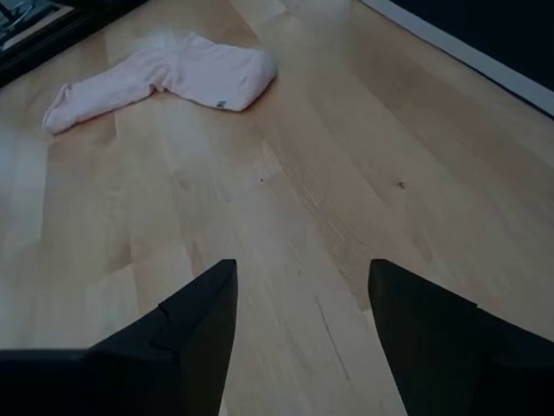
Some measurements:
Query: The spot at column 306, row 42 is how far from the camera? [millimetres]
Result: The camera is 358 millimetres from the spot at column 306, row 42.
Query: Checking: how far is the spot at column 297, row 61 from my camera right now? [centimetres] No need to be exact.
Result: Maybe 35 centimetres.
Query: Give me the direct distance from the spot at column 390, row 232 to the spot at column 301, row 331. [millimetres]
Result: 77 millimetres or so.
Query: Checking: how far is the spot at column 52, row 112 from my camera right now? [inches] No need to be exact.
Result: 17 inches, roughly.
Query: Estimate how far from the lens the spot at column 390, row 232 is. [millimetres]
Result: Estimated at 221 millimetres.
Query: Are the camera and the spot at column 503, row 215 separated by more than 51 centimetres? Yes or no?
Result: No
